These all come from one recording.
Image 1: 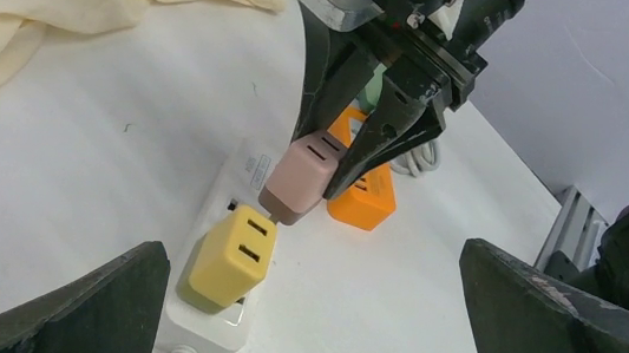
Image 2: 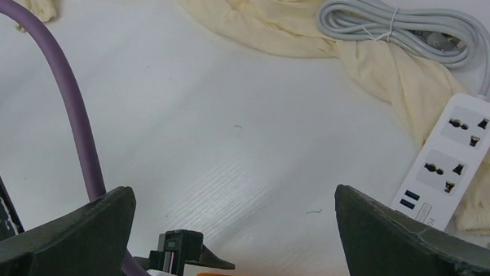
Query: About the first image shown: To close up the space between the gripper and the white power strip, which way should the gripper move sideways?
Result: left
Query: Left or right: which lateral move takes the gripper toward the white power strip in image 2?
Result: right
